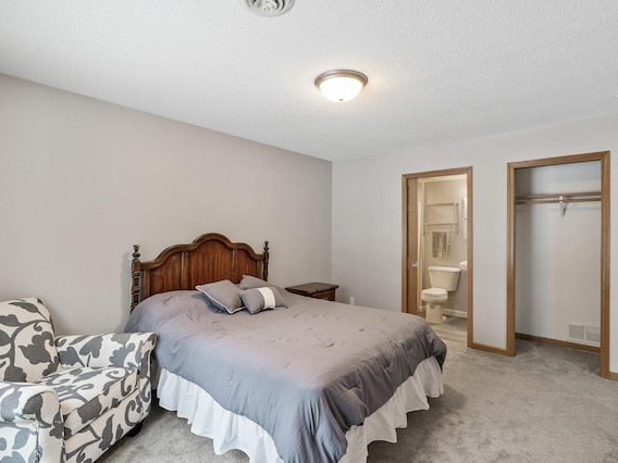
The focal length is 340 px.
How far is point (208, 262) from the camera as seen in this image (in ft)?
11.7

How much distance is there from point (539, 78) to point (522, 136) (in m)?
1.43

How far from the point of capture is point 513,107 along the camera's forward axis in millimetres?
2926

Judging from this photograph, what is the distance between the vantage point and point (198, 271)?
3465mm

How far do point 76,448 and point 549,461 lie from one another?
2720mm

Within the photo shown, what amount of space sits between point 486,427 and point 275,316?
5.80ft

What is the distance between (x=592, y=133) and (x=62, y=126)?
15.4 feet

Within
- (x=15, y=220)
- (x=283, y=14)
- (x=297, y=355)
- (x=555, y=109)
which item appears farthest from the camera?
(x=555, y=109)

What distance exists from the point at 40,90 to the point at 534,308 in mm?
5612

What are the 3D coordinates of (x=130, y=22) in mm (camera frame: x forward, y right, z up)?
(1754, -925, 1082)

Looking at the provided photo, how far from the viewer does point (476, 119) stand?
3.24 m

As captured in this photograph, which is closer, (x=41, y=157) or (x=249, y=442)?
(x=249, y=442)

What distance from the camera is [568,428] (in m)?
2.38

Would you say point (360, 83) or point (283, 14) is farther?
point (360, 83)

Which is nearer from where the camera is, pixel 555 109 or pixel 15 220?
pixel 15 220

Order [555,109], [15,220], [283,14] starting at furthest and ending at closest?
[555,109], [15,220], [283,14]

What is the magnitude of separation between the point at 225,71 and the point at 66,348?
7.29 ft

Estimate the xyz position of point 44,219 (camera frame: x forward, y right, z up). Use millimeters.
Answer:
(2551, -1989, 94)

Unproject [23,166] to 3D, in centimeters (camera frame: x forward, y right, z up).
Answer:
(246, -207, 47)

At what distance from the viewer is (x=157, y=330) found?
8.65ft

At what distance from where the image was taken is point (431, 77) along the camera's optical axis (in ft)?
7.77

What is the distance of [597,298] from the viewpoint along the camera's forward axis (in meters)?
3.92

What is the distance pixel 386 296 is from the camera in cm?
470
